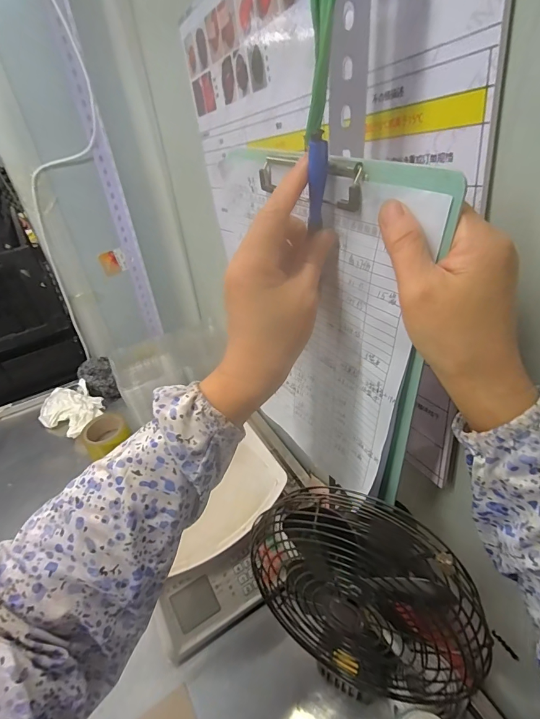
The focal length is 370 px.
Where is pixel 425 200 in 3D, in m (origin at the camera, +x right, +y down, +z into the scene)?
(0.086, -0.088, 0.207)

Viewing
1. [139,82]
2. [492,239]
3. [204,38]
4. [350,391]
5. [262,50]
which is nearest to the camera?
[492,239]

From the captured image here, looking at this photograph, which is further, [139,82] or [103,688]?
[139,82]

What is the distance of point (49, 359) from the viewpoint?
1.095 metres

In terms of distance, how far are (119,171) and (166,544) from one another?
0.848 m

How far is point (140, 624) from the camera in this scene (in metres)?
0.253

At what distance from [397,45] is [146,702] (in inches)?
30.51

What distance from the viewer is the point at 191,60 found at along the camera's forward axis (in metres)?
0.538

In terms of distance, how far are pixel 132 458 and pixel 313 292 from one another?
16.0cm

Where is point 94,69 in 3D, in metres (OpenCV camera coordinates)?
(-0.352, -0.581, 0.747)

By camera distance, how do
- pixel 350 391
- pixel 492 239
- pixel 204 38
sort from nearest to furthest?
pixel 492 239 → pixel 350 391 → pixel 204 38

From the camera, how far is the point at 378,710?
450 mm

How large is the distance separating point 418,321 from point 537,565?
0.498 ft

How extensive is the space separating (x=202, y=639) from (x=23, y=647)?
0.410 meters

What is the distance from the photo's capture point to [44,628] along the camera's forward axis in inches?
8.50

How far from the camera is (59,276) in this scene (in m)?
0.925

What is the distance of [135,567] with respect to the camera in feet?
0.774

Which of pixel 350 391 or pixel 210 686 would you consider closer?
pixel 350 391

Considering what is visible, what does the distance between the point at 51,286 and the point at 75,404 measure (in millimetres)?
303

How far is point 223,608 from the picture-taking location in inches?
21.66

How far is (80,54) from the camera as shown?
2.365ft

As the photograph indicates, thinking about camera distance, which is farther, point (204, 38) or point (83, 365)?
point (83, 365)

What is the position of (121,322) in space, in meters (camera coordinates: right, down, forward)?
(-0.415, -0.103, 1.041)
